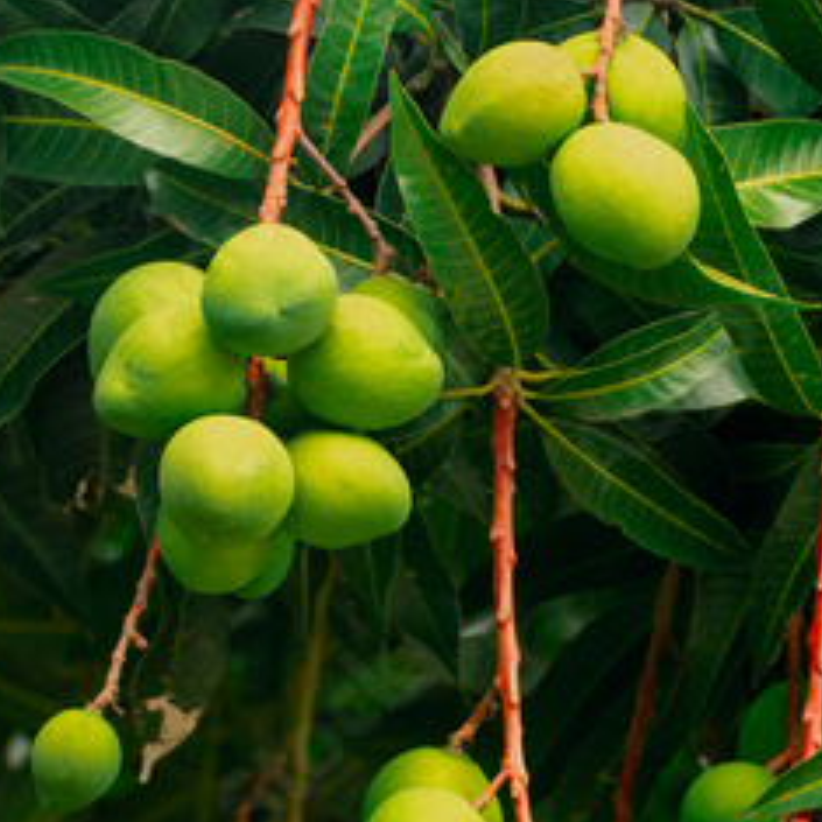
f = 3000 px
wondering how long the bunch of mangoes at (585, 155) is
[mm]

133 millimetres or so.

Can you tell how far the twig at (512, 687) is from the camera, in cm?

Estimated at 150.4 centimetres.

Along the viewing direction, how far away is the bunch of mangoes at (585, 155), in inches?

56.7 inches from the camera.

